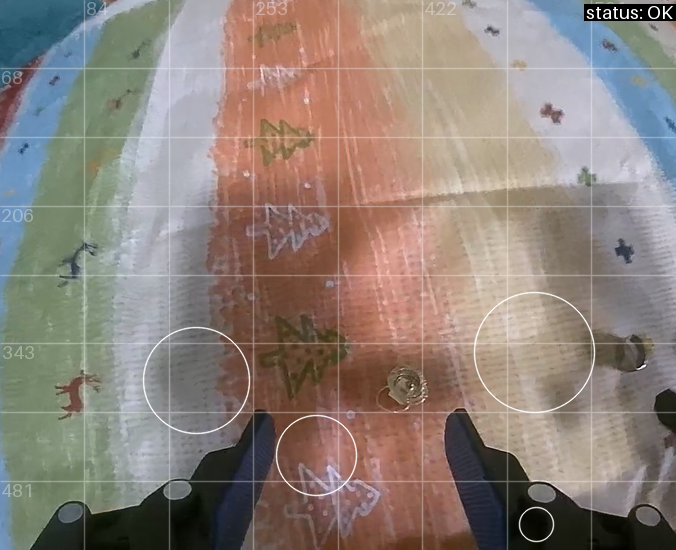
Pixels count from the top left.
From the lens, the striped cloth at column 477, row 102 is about 0.232m away.
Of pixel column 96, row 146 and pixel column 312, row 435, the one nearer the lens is pixel column 312, row 435.
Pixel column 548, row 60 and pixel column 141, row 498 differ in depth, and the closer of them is pixel column 141, row 498.
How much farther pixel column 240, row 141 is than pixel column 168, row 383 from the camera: 0.059m.
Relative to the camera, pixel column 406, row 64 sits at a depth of 0.251m.
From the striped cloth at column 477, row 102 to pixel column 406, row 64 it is 0.061m.
